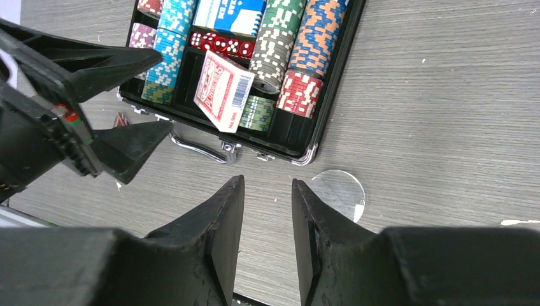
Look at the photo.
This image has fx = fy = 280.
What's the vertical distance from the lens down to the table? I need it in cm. Roughly 30.1 centimeters
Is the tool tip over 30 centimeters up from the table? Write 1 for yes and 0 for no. 0
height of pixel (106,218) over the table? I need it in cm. Roughly 0.0 centimeters
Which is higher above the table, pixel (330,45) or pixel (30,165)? Pixel (30,165)
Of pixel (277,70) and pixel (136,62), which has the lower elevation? Pixel (277,70)
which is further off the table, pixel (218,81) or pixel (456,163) Pixel (218,81)
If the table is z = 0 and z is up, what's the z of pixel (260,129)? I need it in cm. Roughly 3.9 centimeters
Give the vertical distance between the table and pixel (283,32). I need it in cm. Roughly 4.3 centimeters
